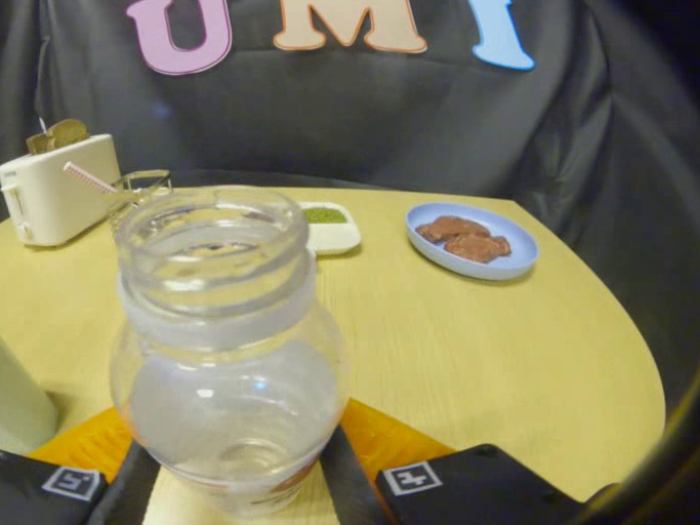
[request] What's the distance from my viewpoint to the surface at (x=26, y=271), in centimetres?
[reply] The surface at (x=26, y=271) sits about 30.8 cm away.
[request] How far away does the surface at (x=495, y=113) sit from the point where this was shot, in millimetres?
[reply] About 654 mm from the camera.
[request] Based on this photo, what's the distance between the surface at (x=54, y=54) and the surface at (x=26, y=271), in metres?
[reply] I get 0.922 m.
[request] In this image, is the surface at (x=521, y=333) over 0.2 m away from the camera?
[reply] Yes
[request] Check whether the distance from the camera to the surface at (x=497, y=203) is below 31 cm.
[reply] No
